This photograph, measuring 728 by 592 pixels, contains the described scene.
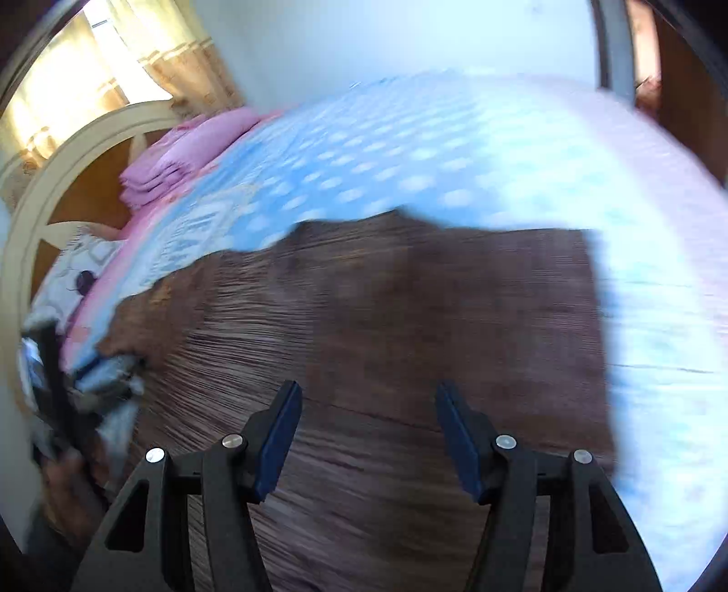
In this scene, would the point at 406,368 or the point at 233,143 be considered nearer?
the point at 406,368

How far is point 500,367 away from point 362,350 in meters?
0.091

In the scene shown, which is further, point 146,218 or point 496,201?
point 146,218

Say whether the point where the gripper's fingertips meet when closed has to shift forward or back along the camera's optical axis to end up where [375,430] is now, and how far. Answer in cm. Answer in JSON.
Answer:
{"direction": "forward", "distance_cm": 2.6}

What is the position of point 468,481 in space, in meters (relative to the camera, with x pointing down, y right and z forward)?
(0.050, 0.030, 0.069)

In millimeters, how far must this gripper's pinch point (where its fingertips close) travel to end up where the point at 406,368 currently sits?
48

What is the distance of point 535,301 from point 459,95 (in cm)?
65.0

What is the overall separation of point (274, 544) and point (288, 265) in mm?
245

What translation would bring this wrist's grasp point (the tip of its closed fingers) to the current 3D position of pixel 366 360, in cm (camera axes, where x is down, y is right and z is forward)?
(-0.5, -0.1, 5.3)

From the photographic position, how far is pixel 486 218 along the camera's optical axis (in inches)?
9.16

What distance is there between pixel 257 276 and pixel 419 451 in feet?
0.767

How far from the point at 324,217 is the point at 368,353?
0.199 meters

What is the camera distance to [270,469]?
7.2 cm

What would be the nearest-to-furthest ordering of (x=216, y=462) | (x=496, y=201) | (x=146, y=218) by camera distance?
(x=216, y=462), (x=496, y=201), (x=146, y=218)

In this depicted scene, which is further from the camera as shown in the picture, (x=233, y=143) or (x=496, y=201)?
(x=233, y=143)

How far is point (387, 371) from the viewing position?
0.173m

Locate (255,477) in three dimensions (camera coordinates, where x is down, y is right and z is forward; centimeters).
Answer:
(4.5, -3.1, 6.3)

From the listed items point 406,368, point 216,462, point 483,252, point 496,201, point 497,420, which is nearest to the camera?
point 216,462

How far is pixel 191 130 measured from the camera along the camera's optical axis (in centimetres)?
87.8

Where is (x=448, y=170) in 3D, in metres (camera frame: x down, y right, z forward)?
(-0.172, 0.098, 0.296)

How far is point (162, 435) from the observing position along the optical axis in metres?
0.195

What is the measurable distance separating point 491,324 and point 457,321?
0.076 ft

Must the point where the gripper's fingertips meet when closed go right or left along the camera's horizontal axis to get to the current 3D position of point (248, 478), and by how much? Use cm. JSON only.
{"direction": "left", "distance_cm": 3.4}

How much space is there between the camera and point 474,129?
358 mm

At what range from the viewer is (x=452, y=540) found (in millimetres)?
106

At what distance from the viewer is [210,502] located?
0.047 m

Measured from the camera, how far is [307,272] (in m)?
0.254
